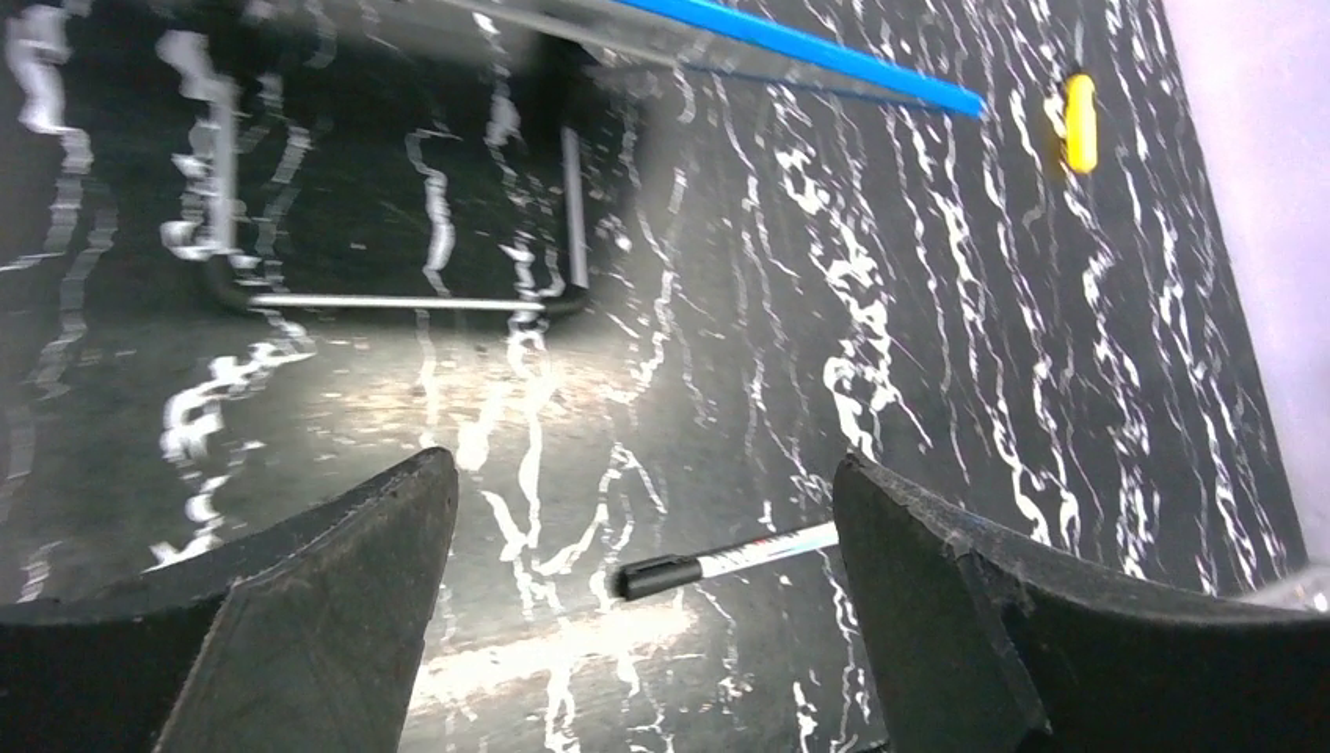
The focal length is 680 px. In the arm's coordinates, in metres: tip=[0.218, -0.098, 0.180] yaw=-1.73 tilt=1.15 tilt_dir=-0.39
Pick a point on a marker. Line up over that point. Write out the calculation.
Marker: pixel (723, 562)
Spot straight below the gripper: (468, 498)
Offset right in the image ≈ 0.125 m
Offset up in the image ≈ -0.030 m
Image right, in the arm's axes = (cos(yaw), sin(yaw)) = (cos(-1.73), sin(-1.73)) = (-0.159, -0.987)
Image up, in the arm's axes = (-sin(yaw), cos(yaw)) = (0.987, -0.159)
Move = offset right * image right + offset up * image up = 0.125 * (-0.159, -0.987) + (-0.030) * (0.987, -0.159) = (-0.049, -0.119) m
Target = tip + move = (0.218, -0.098) + (-0.049, -0.119) = (0.169, -0.217) m
Distance to move = sqrt((-0.049)^2 + (-0.119)^2) = 0.129 m
Lined up before moving (within 0.02 m)? 0.129 >= 0.02, so no
